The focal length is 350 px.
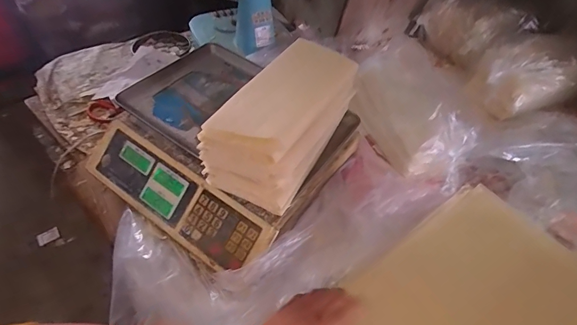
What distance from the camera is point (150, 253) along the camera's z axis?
1.547 ft

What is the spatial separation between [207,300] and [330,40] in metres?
0.630

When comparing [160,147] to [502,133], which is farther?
[502,133]

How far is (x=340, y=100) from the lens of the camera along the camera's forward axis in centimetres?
53.2

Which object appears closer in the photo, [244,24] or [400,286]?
[400,286]

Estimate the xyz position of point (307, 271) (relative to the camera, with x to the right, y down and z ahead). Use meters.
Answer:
(0.027, 0.154, 0.500)

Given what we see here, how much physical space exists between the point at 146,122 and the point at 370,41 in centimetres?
60.6

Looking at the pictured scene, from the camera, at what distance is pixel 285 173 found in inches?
16.89

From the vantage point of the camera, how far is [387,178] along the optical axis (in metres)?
0.616

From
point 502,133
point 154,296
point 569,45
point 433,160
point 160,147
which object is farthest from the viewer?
point 569,45

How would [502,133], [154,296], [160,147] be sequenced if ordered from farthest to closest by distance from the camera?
[502,133]
[160,147]
[154,296]

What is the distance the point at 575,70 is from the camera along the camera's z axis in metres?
0.709

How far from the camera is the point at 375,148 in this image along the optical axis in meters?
0.678

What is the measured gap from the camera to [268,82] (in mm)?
465

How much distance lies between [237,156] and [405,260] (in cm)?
37.0

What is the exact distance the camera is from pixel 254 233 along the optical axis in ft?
1.576

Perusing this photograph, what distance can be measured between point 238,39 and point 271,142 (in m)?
0.501

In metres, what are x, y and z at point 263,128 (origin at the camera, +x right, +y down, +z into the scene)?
(-0.029, -0.039, 0.408)

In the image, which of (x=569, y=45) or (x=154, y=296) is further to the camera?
(x=569, y=45)

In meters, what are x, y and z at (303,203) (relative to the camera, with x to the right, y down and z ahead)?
(0.022, 0.059, 0.511)

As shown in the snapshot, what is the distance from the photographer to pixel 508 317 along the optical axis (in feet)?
1.819

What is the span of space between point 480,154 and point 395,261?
25.7cm

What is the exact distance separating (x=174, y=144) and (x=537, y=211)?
594mm
